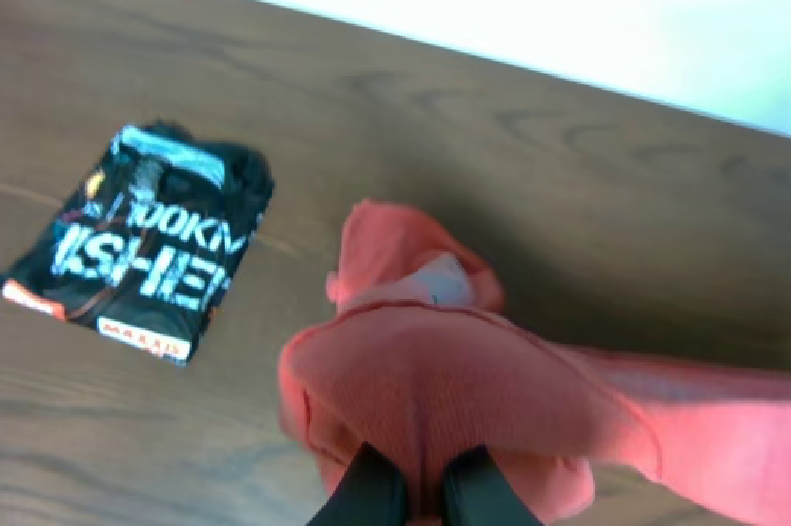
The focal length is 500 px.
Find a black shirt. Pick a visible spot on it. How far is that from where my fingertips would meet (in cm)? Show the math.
Where the fingertips would meet: pixel (416, 427), depth ~ 9.5 cm
Black shirt: pixel (137, 239), depth ~ 47.7 cm
Ahead = object depth - fingertip depth = 47.7 - 9.5 = 38.2 cm
Right of the fingertips ~ -27.4 cm
Down from the fingertips ~ -4.6 cm
Total distance = sqrt(ahead**2 + right**2 + down**2) = sqrt(38.2**2 + (-27.4)**2 + (-4.6)**2) = 47.2 cm
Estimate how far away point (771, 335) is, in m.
0.609
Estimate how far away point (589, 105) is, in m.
0.696
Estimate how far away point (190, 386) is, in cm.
46.7
